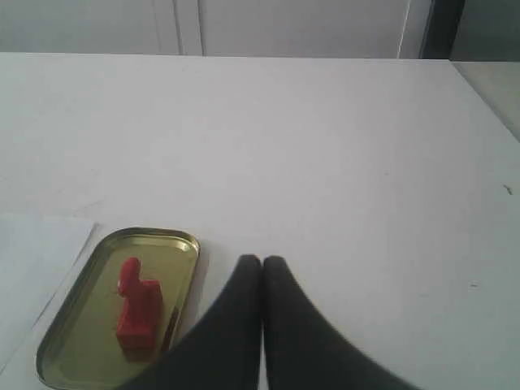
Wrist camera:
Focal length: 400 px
Give me the in-plane correction for aiming the gripper at the red stamp at (137, 305). (Unit: centimeters)
Answer:
left: 8.4 cm, down: 10.7 cm
How far must the end effector move forward until its tips are level with the open gold tin at (175, 243) in centimeters?
Answer:
roughly 20.7 cm
how far is the white paper at (37, 260) off the gripper centerline, left or right in centimeters?
Answer:
left: 18.4 cm
Exercise: find the lateral displacement from the fingertips to the open gold tin at (175, 243). (Unit: centimeters)
Answer:
left: 7.2 cm
Along the approach direction, how far is the red stamp at (137, 305) past the fingertips in centimeters?
Answer:
roughly 13.0 cm
